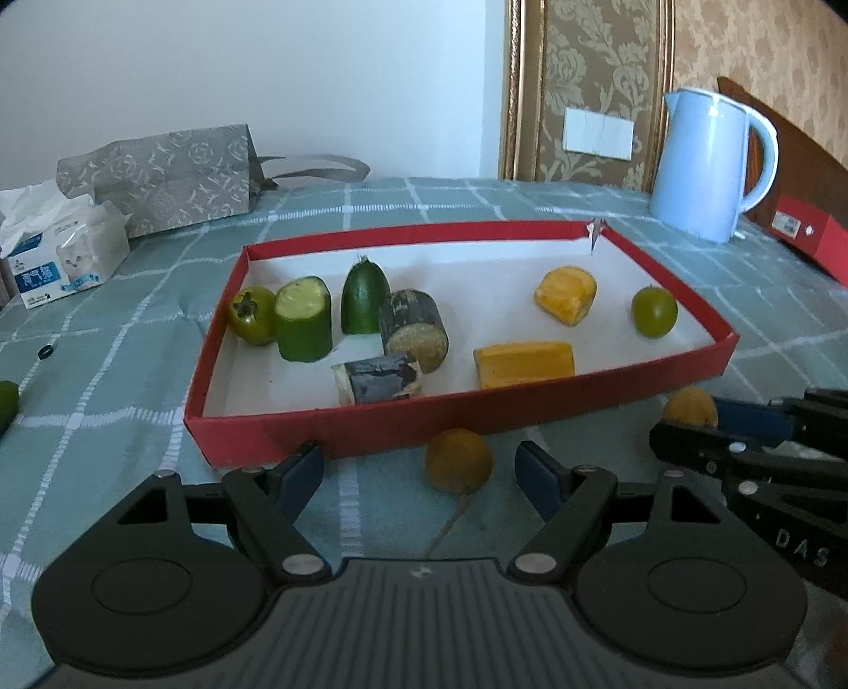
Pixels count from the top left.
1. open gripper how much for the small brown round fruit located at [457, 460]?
0.027 m
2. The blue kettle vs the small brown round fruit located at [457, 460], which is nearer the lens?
the small brown round fruit
